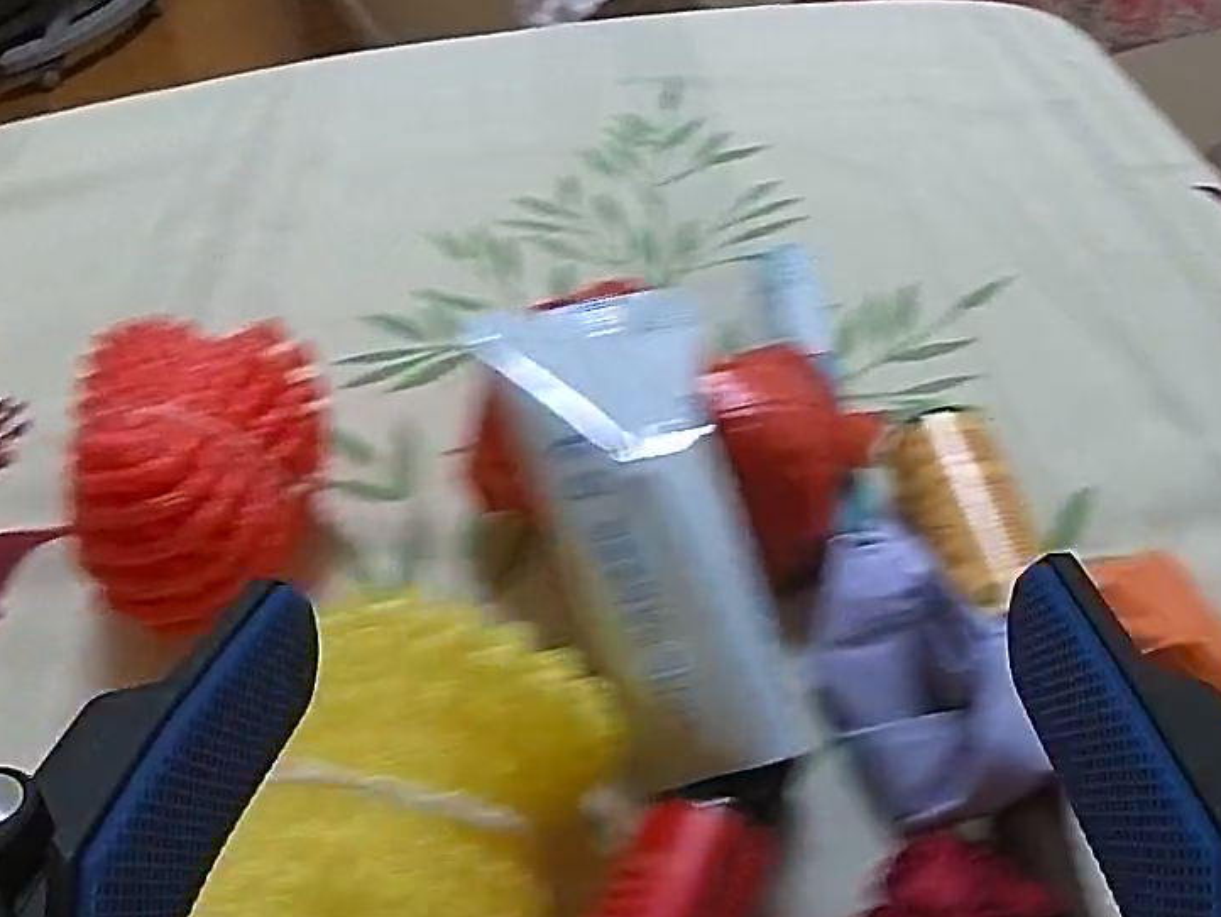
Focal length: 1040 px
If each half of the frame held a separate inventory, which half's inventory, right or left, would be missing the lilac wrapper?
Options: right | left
left
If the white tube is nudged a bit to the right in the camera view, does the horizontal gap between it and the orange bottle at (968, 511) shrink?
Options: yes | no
yes
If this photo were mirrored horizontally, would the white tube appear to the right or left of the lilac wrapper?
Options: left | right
right
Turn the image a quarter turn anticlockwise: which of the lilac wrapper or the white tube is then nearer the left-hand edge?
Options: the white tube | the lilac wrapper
the white tube
